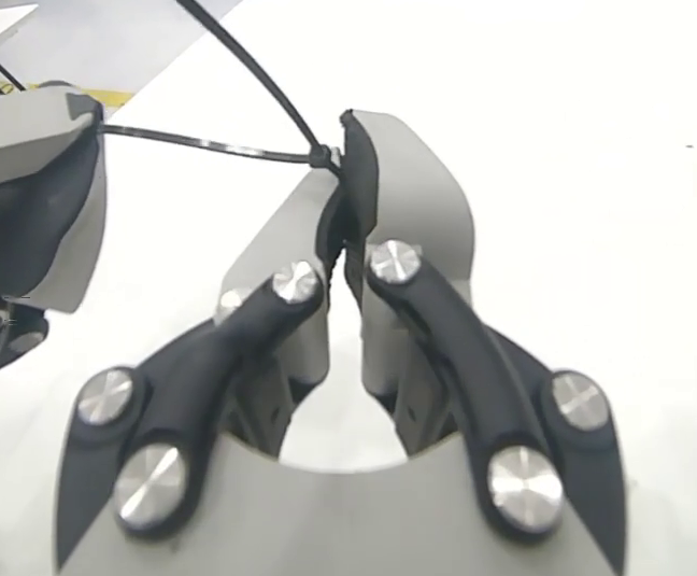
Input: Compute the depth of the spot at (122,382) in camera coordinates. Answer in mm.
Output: approximately 78 mm
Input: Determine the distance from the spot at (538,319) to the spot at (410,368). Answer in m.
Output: approximately 0.179 m
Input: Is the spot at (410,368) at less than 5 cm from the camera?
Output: nope
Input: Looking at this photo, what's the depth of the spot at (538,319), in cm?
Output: approximately 24.9 cm
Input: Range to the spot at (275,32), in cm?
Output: approximately 48.1 cm
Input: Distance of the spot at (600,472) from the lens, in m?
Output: approximately 0.069 m
